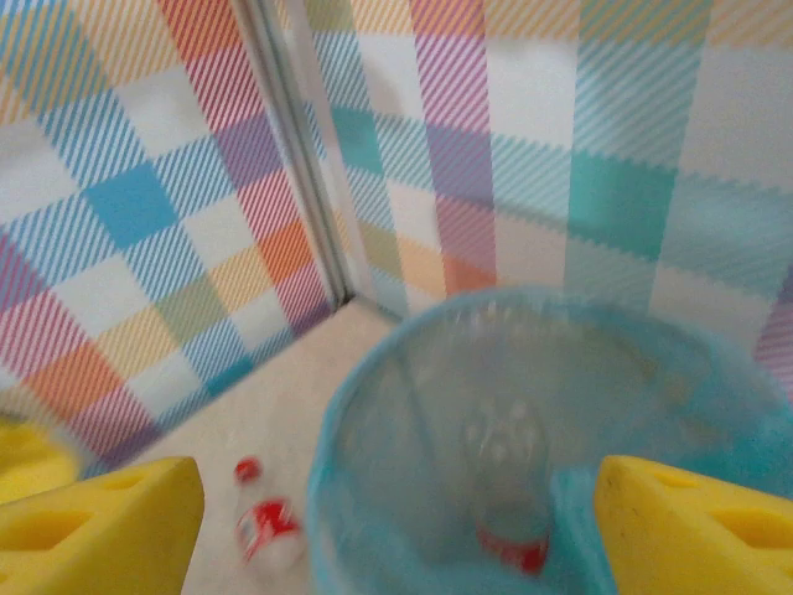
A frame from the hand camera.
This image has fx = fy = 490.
Operator: Horizontal alignment with the light blue bag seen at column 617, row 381 requires moving which way, left or right?
Robot: Right.
Operator: Along the line the hand is pointing, how far ahead of the fingertips does the light blue bag lie?
Robot: About 23.4 cm.
